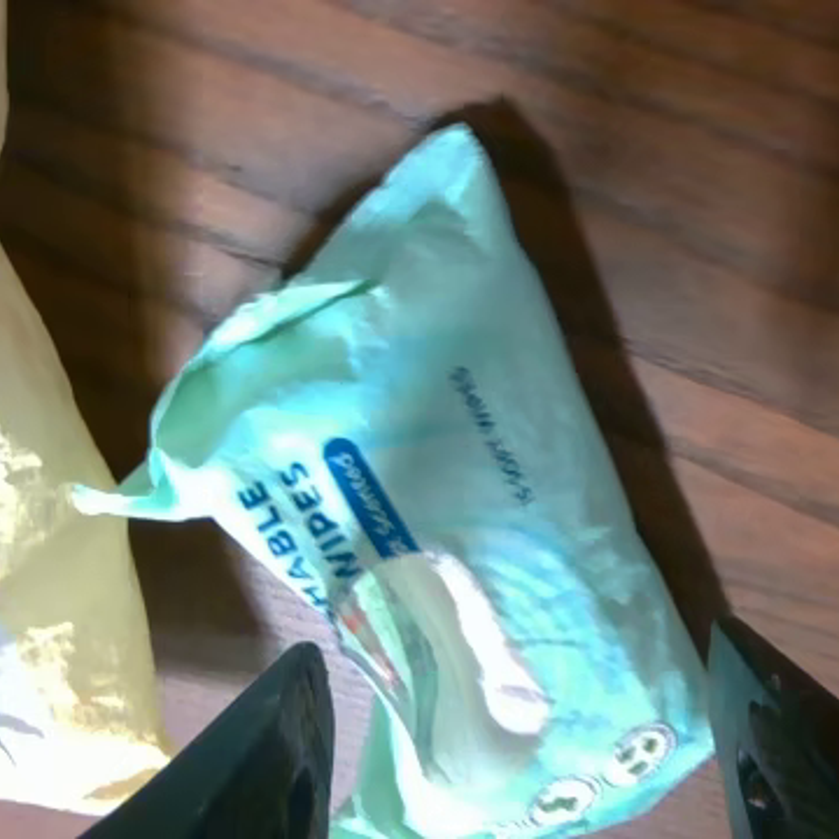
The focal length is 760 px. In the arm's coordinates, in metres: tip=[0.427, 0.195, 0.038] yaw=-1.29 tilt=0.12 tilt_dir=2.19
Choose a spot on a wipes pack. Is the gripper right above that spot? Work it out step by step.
Wipes pack: pixel (378, 441)
Spot straight below the gripper: (506, 607)
Gap right in the picture ≈ -0.018 m
Gap up in the picture ≈ 0.025 m
Picture right, in the arm's axes = (cos(yaw), sin(yaw)) = (cos(-1.29), sin(-1.29)) = (0.277, -0.961)
Picture up, in the arm's axes = (-sin(yaw), cos(yaw)) = (0.961, 0.277)
Move = gap right × picture right + gap up × picture up = -0.018 × (0.277, -0.961) + 0.025 × (0.961, 0.277) = (0.019, 0.024) m
Target = tip + move = (0.427, 0.195) + (0.019, 0.024) = (0.446, 0.219) m
Length of the move = √(0.019² + 0.024²) = 0.031 m
Lined up (within 0.02 m)? 0.031 ≥ 0.02, so no
